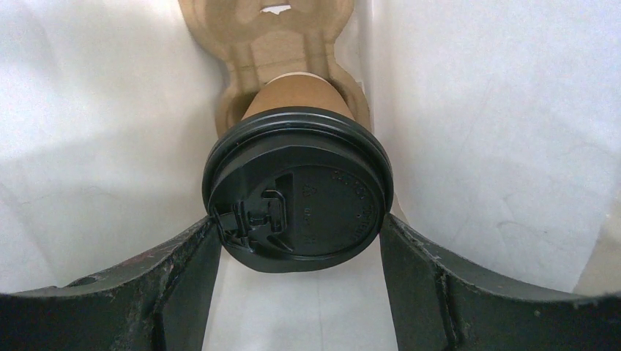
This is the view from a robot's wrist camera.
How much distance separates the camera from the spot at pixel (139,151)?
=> 8.9 in.
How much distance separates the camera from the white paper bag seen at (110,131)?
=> 8.4 in.
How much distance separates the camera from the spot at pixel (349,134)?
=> 5.3 in.
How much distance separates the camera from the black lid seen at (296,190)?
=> 5.3 in.
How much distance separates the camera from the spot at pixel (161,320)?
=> 3.3 in.
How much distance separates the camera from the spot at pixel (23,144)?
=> 7.4 in.
